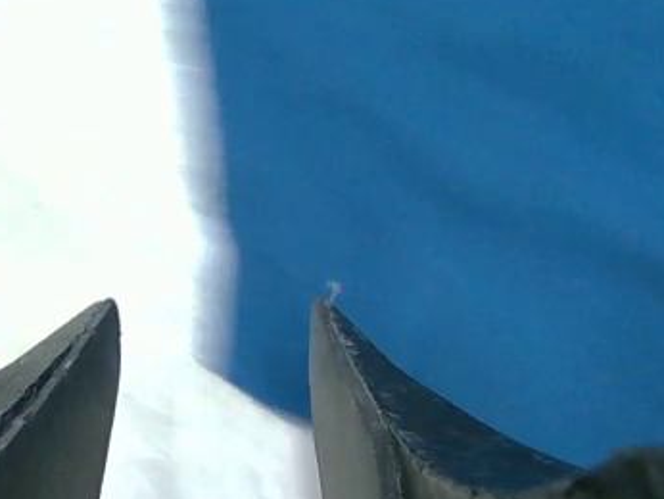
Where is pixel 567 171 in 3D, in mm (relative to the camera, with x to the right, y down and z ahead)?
(63, -21, 212)

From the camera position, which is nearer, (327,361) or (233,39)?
(327,361)

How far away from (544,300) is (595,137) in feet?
0.154

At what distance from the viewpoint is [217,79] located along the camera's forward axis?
0.715 feet

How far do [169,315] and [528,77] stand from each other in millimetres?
128

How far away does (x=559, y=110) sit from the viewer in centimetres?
20.9

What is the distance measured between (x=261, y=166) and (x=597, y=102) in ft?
0.305

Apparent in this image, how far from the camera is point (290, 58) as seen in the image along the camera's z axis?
214 mm

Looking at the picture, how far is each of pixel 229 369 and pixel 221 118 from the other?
0.080 m

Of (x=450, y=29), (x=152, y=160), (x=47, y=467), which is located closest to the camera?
(x=47, y=467)

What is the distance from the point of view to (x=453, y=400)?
0.230 meters

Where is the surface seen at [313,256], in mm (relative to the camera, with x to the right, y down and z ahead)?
(-6, 2, 226)

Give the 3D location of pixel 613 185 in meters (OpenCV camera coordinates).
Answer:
(0.075, -0.017, 0.212)

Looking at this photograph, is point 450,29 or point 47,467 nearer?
point 47,467

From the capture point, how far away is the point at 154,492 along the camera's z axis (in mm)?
254

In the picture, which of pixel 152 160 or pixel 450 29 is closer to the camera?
pixel 450 29

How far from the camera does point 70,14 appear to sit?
0.222 metres

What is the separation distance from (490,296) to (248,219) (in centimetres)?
7.3

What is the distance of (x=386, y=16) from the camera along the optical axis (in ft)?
0.685

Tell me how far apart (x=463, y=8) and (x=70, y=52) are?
0.385ft

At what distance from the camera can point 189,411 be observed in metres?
0.246

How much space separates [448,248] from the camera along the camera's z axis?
21.9cm

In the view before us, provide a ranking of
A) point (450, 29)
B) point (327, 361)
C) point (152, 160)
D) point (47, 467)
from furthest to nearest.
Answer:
point (152, 160), point (450, 29), point (327, 361), point (47, 467)
